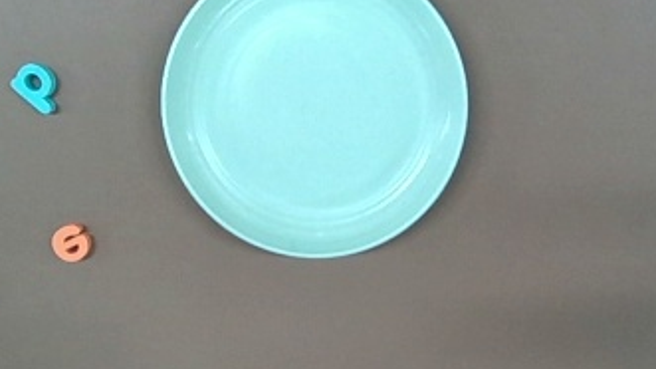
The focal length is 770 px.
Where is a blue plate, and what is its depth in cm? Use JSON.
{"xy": [316, 94], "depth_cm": 51.4}
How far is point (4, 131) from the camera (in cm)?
52.7
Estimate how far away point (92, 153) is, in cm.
52.9
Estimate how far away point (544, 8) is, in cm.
50.3
